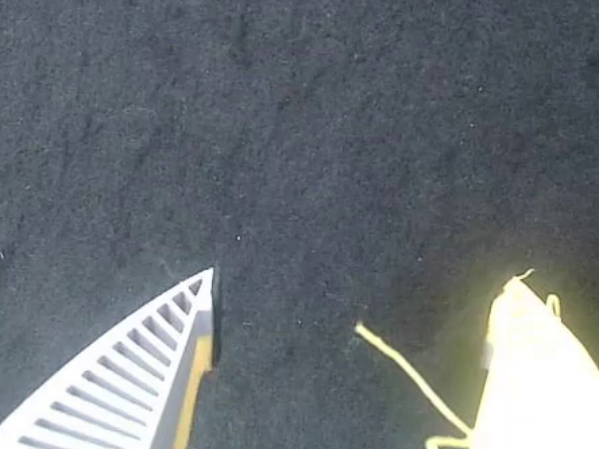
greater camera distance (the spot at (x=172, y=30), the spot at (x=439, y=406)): the spot at (x=172, y=30)
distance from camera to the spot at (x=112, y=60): 21.3 cm
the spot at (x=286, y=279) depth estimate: 19.5 cm
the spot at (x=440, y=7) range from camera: 20.3 cm
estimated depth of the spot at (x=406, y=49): 20.2 cm
